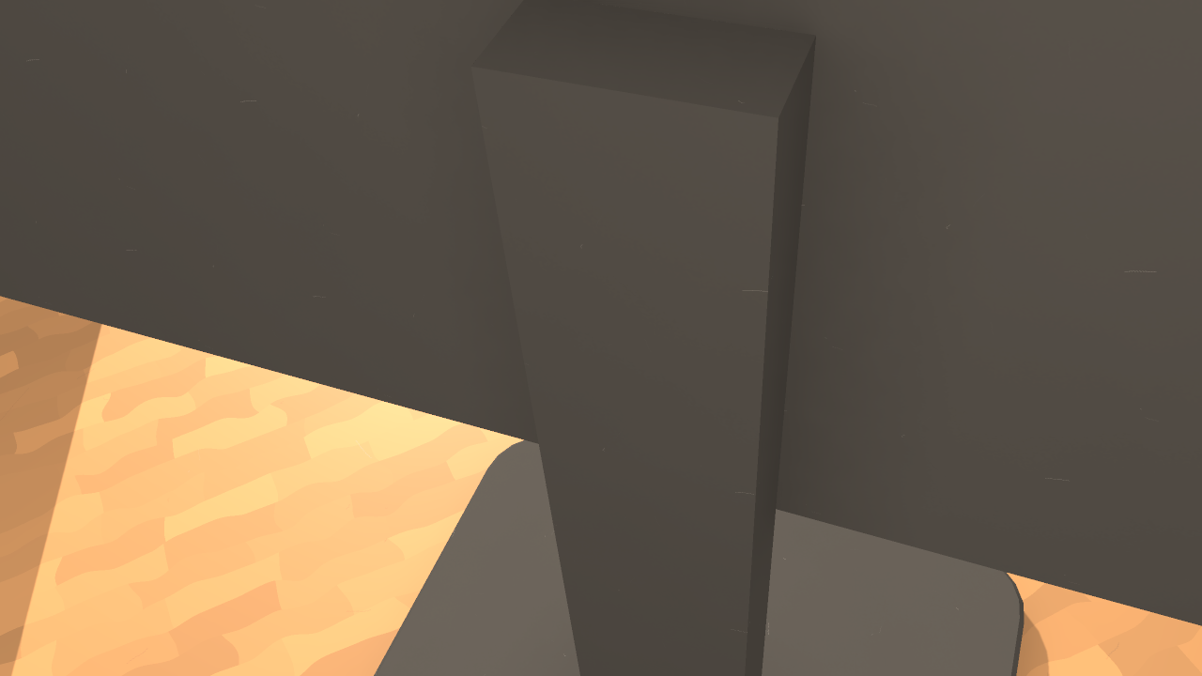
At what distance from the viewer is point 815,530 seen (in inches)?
17.21

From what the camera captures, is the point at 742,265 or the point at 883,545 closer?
the point at 742,265

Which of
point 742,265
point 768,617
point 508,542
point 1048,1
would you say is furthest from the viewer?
point 508,542

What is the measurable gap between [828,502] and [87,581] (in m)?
0.323

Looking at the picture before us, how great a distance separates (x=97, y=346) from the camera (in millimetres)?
548

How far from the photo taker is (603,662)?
0.350 m

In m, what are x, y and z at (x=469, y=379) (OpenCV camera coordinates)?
(-0.037, 0.012, 0.312)

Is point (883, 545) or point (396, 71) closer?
point (396, 71)

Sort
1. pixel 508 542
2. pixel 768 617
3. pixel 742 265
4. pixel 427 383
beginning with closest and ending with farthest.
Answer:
pixel 742 265 → pixel 427 383 → pixel 768 617 → pixel 508 542

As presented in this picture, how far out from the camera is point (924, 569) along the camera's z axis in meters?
0.422

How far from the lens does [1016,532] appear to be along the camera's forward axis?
271 millimetres

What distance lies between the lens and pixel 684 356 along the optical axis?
0.746 feet

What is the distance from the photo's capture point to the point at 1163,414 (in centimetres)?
22.6

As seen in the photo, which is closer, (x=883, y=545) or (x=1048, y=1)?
(x=1048, y=1)

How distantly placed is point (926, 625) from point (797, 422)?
175 mm

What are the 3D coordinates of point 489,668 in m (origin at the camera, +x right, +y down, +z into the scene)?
(-0.041, 0.122, 0.407)

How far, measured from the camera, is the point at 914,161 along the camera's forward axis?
0.672 ft

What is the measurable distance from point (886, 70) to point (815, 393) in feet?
0.298

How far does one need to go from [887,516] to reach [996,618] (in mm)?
152

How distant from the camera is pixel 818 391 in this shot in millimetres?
261

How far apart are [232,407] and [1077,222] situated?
410 mm

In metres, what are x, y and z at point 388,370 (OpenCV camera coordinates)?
(-0.062, 0.010, 0.324)

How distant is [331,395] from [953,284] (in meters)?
0.356
